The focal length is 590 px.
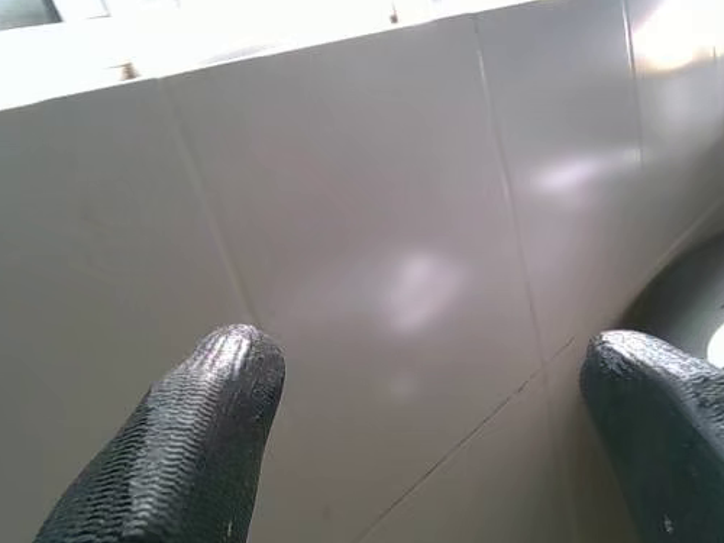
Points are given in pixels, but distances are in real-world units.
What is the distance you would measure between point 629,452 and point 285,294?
0.200 meters

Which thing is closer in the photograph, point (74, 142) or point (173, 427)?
point (173, 427)

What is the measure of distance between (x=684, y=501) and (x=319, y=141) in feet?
0.759

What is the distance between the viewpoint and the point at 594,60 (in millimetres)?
431

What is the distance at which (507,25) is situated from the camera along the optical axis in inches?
14.15

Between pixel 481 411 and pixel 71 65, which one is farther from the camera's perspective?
pixel 481 411

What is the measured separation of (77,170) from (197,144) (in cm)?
4.5

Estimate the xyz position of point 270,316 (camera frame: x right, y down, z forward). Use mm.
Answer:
(-41, 20, 264)

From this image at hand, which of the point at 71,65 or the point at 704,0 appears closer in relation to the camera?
the point at 71,65

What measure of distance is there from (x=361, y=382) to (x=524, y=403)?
16.4 cm

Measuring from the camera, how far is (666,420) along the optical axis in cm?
7.3

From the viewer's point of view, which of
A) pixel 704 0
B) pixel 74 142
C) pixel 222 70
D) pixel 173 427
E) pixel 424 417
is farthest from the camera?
pixel 704 0

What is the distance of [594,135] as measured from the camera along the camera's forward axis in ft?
1.446

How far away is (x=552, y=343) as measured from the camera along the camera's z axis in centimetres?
43.0

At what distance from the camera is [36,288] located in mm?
202

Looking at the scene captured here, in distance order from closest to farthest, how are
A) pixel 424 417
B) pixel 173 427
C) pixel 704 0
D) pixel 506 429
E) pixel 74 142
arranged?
1. pixel 173 427
2. pixel 74 142
3. pixel 424 417
4. pixel 506 429
5. pixel 704 0

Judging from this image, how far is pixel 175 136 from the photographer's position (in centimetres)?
22.9

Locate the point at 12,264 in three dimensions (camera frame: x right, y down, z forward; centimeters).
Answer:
(-11.3, -0.2, 19.7)

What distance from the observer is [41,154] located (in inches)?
7.86

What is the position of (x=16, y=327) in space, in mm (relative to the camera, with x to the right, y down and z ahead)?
(-113, 19, 199)

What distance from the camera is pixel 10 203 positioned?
7.69 inches

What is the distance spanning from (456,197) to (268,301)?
13.6cm

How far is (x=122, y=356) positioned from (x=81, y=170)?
68mm
